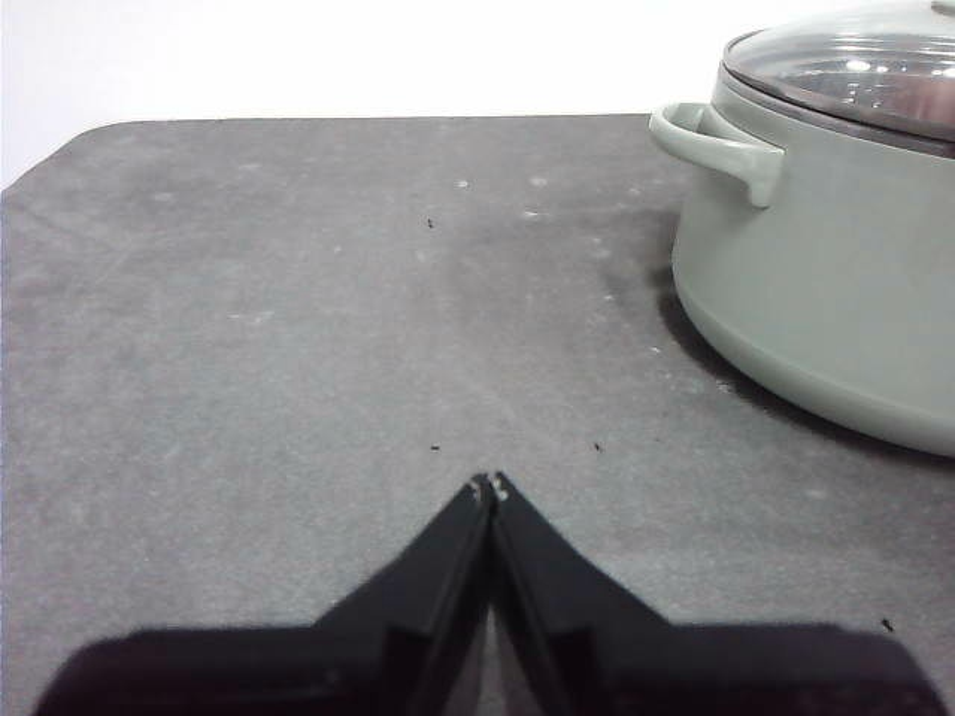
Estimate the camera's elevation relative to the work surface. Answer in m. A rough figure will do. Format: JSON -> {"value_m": 0.21}
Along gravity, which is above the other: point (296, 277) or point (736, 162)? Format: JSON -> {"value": "point (736, 162)"}
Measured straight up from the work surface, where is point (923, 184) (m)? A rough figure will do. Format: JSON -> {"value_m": 0.13}
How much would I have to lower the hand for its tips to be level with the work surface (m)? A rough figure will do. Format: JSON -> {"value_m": 0.11}
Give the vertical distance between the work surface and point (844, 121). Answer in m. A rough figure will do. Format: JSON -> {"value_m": 0.14}
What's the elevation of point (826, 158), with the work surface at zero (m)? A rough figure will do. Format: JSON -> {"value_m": 0.13}
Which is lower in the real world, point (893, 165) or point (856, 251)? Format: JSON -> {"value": "point (856, 251)"}
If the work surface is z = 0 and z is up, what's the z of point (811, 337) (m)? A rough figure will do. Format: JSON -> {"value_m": 0.05}
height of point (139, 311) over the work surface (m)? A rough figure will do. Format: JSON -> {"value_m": 0.00}
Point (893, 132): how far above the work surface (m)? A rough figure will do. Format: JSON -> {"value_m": 0.14}
